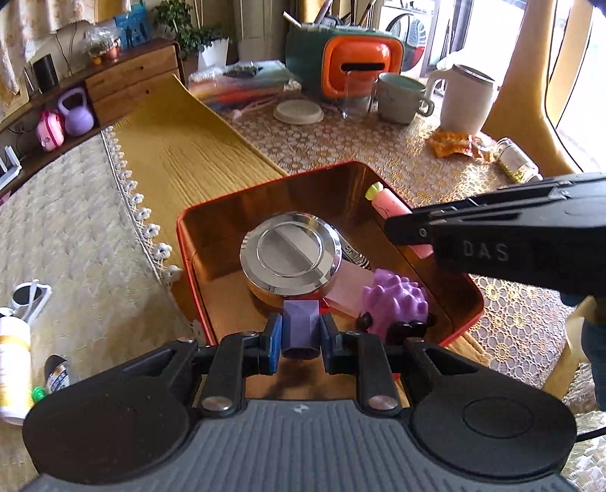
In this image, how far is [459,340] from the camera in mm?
216

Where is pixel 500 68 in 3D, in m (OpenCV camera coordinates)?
(1.754, -1.604, 1.601)

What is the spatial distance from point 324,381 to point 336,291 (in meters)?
0.072

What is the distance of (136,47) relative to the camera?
108.6 cm

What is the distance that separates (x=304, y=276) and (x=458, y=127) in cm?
42.4

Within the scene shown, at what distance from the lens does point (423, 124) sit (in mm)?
455

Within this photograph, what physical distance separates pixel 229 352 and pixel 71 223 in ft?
1.183

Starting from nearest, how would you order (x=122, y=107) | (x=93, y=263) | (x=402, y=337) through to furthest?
(x=402, y=337) < (x=93, y=263) < (x=122, y=107)

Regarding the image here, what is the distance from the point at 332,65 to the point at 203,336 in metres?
0.445

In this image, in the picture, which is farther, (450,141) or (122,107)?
(122,107)

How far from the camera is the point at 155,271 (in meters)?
0.253

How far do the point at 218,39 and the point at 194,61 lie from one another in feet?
0.611

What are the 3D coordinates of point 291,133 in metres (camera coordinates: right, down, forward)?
(-0.013, -0.182, 0.410)

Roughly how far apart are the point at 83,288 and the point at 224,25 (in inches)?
67.29

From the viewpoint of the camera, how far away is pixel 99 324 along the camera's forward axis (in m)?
0.215

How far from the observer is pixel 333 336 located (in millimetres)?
110

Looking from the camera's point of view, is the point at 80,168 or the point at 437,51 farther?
the point at 437,51

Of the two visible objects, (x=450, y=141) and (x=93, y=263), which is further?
(x=450, y=141)

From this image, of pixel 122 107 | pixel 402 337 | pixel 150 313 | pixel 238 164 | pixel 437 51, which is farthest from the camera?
pixel 437 51

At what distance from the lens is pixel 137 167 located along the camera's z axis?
35.5cm

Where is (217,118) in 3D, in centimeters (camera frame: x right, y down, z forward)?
(-13.0, -21.1, 40.0)

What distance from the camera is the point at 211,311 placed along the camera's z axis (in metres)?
0.231

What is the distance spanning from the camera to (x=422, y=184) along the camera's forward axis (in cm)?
34.7
